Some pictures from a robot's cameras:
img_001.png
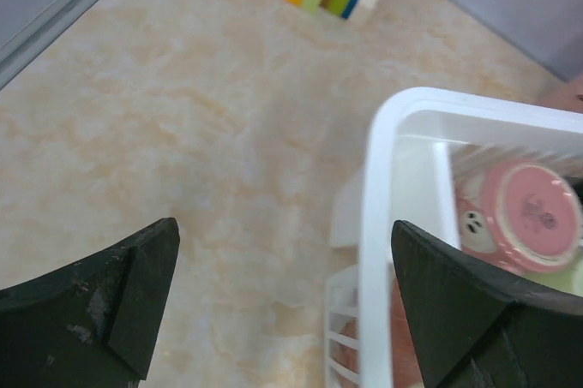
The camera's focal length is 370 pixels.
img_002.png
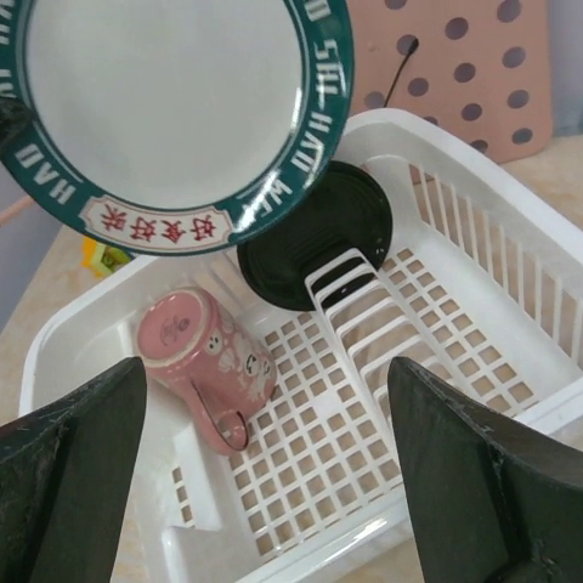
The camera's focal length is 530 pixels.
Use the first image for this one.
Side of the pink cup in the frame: right.
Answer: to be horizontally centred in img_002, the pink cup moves right.
